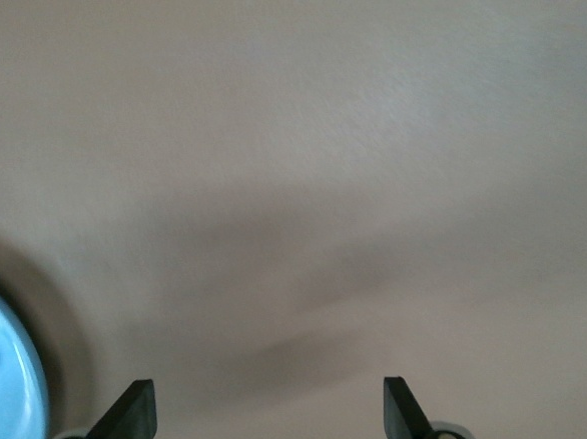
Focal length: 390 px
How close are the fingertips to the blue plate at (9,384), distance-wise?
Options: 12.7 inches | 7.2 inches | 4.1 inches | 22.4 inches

7.2 inches

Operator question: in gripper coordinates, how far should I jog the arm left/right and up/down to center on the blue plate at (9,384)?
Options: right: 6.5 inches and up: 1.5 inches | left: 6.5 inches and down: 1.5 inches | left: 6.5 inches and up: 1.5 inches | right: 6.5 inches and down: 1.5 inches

left: 6.5 inches and down: 1.5 inches

